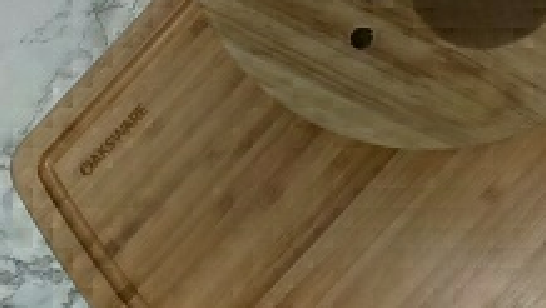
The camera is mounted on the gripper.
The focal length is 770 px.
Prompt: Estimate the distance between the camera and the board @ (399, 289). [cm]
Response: 37.3 cm

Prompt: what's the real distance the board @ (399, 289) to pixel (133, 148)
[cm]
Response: 15.8 cm

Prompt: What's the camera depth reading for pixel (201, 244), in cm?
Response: 40.2 cm

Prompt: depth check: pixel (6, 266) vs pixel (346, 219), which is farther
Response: pixel (6, 266)

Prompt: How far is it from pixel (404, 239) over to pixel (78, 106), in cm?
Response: 19.1 cm

